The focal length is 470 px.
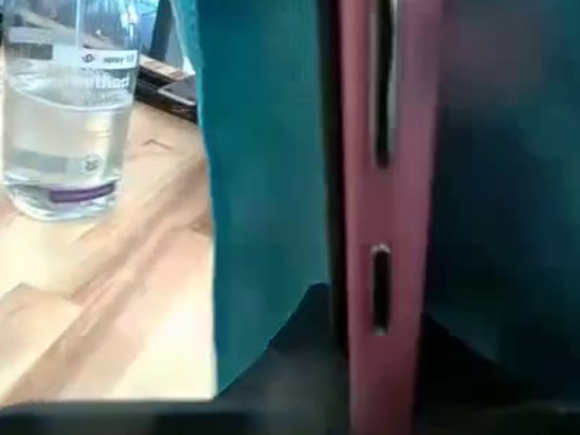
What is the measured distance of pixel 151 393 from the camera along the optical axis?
0.260 meters

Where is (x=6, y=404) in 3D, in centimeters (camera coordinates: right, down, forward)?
(-14.3, 9.4, 23.8)

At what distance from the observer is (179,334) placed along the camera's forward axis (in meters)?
0.303

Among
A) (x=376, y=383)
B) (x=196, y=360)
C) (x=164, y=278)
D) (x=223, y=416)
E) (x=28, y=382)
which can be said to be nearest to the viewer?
(x=223, y=416)

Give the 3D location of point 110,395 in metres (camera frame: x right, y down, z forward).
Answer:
(-0.096, 0.096, 0.252)

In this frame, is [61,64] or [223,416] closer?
[223,416]

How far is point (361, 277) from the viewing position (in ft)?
0.206

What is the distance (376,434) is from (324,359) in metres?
0.013

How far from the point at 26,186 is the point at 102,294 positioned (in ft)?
0.345

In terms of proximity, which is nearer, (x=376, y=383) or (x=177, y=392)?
(x=376, y=383)

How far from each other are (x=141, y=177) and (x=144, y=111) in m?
0.168

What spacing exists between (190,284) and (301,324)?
278mm

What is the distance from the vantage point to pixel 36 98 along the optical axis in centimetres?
31.9

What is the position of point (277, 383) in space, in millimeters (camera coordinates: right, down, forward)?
(-2, 22, 62)

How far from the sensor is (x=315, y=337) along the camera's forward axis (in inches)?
3.02

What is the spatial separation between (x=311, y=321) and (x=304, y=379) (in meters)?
0.020

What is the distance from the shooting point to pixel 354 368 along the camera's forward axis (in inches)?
2.49

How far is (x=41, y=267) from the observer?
0.318m

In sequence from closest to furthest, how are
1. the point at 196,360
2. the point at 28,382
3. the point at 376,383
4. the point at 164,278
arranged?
1. the point at 376,383
2. the point at 28,382
3. the point at 196,360
4. the point at 164,278

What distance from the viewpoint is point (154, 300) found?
0.323 m

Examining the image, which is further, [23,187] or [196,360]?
[23,187]

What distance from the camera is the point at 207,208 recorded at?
446 millimetres

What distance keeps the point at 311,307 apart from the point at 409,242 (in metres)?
0.035
